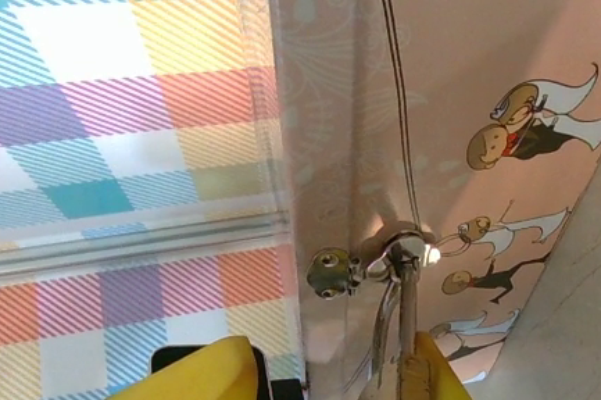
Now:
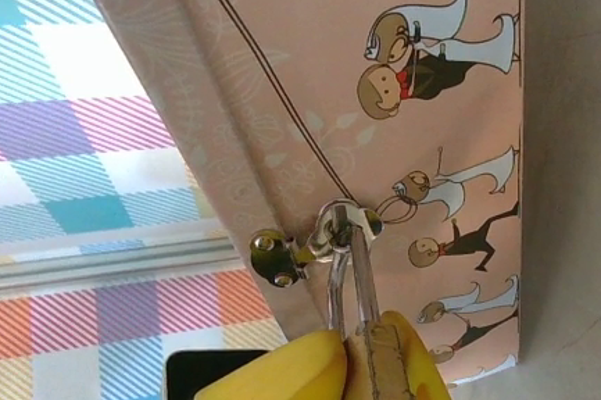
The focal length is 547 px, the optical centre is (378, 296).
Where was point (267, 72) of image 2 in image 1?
moved
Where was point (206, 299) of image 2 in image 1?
[208, 281]
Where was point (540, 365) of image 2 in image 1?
[514, 347]
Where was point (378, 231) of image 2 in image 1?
moved
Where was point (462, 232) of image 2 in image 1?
moved
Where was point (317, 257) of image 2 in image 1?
moved
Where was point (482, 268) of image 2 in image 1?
moved
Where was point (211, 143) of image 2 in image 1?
moved
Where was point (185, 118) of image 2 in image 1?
moved
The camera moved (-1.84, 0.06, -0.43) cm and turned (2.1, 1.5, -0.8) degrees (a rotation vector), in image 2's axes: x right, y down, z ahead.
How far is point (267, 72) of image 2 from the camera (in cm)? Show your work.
Match in image 1: it moved, so can't triangulate
Depth ≈ 11.4 cm
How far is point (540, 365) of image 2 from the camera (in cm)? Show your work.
Match in image 1: (514, 347)
Lens distortion: small
Corrected for the turn = (514, 347) rotated by (-2.1, -1.5, 0.8) degrees = (499, 369)
Parallax in x = 499 - 540 = -41 px
Pixels from centre = 499 - 378 = 121 px
Depth = (focal length · move right - pixels from centre · move ahead) / parallax = (547 · (-1.84) - 121 · (-0.43)) / (-41) = (-1006.48 - (-52.03)) / (-41) = -954.45 / (-41) = 23.3 cm
